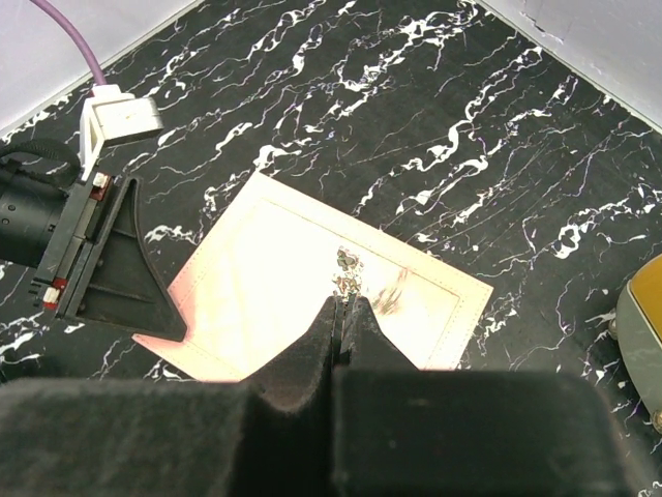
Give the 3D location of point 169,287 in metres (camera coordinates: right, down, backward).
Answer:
(-0.170, 0.041, -0.491)

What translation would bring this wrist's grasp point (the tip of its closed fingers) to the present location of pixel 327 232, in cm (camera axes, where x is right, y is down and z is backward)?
(-0.8, -3.6, -32.3)

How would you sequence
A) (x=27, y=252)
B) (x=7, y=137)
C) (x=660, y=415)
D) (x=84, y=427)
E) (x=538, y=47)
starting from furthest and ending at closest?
1. (x=7, y=137)
2. (x=538, y=47)
3. (x=660, y=415)
4. (x=27, y=252)
5. (x=84, y=427)

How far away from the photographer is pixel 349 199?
0.50m

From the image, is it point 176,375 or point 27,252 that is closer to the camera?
point 27,252

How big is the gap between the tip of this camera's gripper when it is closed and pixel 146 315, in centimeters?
22.3

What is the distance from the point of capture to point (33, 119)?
0.60 meters

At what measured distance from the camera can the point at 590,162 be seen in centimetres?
47.9

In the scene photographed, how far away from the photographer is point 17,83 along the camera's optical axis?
24.02 inches

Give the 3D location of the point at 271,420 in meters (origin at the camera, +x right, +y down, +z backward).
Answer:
(-0.006, 0.017, -0.044)

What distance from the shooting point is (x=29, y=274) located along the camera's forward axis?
520 millimetres

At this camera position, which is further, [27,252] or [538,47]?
[538,47]

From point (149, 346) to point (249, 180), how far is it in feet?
0.66

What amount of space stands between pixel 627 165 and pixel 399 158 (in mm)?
255

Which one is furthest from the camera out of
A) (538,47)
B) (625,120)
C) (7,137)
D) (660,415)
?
(7,137)

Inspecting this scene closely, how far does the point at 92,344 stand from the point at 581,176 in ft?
1.82

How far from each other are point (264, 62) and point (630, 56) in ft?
1.42

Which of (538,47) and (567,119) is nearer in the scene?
(567,119)

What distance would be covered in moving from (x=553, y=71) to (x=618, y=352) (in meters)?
0.34

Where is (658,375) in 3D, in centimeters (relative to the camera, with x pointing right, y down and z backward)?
(26.2, 10.1, -33.3)

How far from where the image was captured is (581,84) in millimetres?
515

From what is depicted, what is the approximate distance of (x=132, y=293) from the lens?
1.046ft

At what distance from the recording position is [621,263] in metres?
0.44

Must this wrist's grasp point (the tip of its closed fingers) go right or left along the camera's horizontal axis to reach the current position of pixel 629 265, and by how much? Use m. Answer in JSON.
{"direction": "right", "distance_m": 0.302}

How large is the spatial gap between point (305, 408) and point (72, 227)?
0.29 metres

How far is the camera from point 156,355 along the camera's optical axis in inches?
18.46

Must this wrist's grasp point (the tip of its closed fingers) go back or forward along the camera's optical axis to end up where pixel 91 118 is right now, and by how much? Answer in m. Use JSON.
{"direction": "forward", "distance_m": 0.164}
